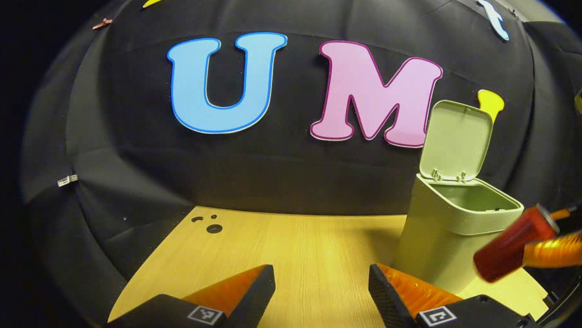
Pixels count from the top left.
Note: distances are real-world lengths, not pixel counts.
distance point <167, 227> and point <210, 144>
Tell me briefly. Around 15.9 inches.
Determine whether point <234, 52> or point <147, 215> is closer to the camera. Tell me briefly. Point <234, 52> is in front.
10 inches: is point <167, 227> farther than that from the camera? Yes.
